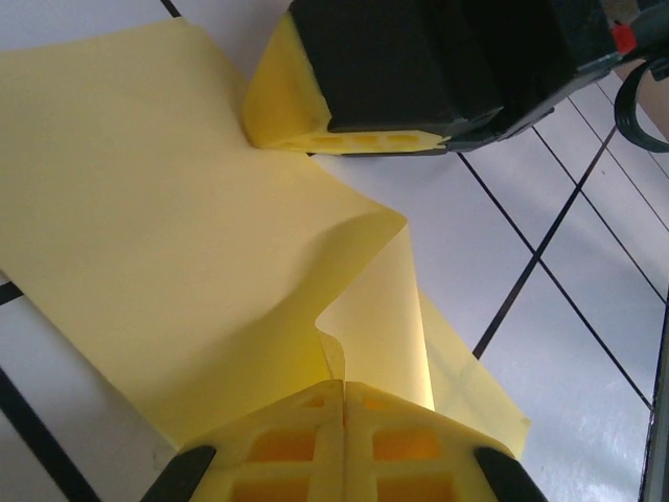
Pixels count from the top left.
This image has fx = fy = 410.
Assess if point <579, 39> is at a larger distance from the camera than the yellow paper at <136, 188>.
no
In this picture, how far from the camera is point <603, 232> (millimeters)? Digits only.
270
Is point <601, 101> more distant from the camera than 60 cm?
no
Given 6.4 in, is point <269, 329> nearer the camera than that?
yes
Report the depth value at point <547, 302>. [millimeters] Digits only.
200
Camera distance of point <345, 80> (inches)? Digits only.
4.4
